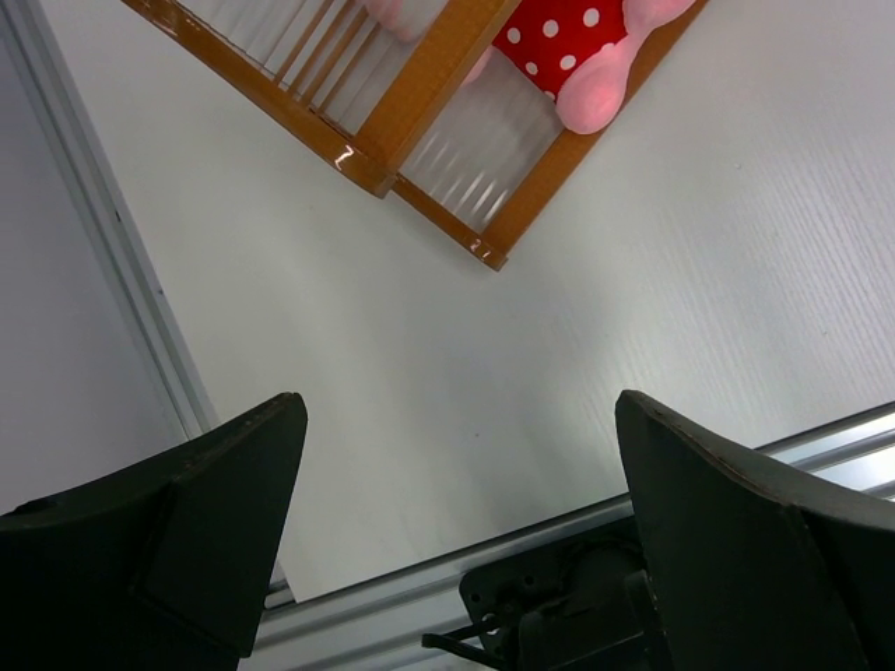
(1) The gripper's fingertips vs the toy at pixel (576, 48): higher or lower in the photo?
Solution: Lower.
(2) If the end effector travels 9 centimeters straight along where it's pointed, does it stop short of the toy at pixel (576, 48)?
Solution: Yes.
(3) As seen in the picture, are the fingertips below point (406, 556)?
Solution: No.
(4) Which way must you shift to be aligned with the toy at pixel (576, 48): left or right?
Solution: right
